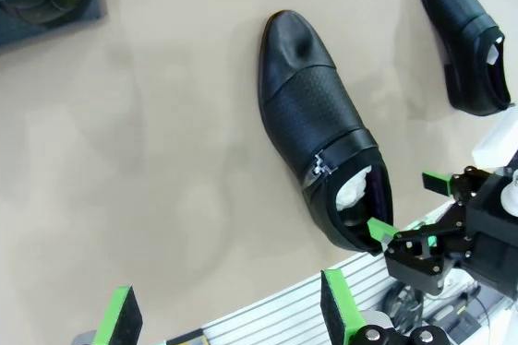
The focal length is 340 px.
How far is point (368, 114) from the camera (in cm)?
38.9
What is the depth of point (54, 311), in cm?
36.9
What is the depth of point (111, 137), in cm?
32.9
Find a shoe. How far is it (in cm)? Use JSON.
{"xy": [313, 125], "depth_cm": 31.5}
